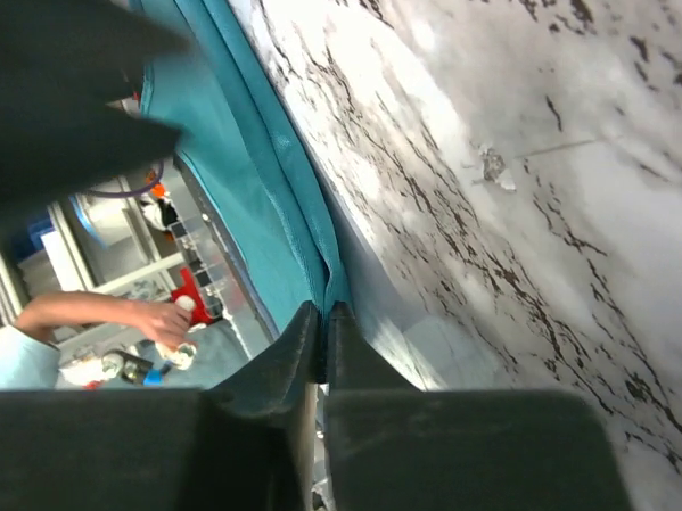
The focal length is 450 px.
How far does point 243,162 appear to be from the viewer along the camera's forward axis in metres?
0.215

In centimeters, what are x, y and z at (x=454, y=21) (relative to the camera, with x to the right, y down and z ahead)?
(1.8, -3.6, 6.8)

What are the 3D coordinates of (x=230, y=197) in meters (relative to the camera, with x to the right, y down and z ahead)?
(-0.059, -0.031, 0.241)

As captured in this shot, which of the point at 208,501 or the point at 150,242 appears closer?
the point at 208,501

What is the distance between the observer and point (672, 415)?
0.064m

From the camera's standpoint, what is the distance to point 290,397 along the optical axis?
7.3 centimetres

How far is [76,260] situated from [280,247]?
223.0cm

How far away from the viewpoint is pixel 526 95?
0.205 ft

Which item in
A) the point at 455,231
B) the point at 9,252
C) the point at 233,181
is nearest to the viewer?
the point at 455,231

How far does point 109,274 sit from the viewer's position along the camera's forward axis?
221.0 centimetres

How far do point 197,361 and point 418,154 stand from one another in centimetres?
104.4

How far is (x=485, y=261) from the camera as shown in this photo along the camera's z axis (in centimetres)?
8.8

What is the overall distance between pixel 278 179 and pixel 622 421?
0.388 feet

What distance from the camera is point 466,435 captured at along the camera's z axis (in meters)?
0.032

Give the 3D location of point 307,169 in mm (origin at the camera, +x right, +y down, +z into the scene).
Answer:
(-11, -28, 147)

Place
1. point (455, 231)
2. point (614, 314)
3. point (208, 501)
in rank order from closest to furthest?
point (208, 501)
point (614, 314)
point (455, 231)

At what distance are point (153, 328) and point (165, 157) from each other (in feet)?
2.606

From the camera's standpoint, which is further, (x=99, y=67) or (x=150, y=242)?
(x=150, y=242)

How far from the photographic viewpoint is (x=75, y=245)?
2.131m

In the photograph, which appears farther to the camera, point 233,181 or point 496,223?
point 233,181

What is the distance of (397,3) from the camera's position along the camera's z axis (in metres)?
0.077

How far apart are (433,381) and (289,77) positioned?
101 mm

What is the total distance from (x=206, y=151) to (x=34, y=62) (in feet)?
0.449
